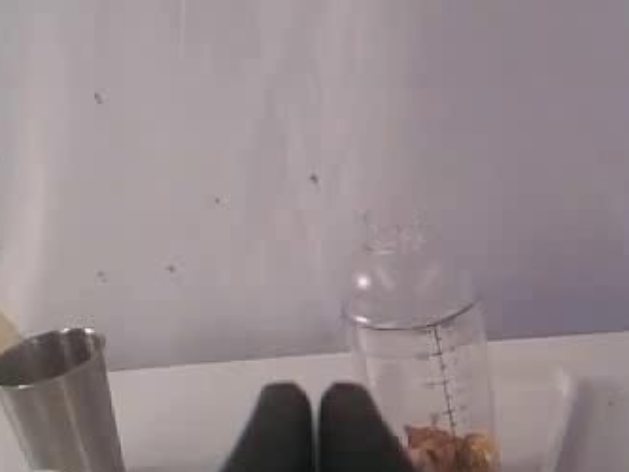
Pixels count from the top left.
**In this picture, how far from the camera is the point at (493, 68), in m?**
0.806 m from the camera.

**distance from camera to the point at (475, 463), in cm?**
Roughly 58.9 cm.

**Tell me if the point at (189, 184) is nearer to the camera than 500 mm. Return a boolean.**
False

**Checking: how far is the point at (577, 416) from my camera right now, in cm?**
71.3 cm, roughly.

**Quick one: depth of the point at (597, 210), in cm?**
Its depth is about 83.2 cm.

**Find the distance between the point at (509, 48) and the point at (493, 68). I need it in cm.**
approx 2.1 cm

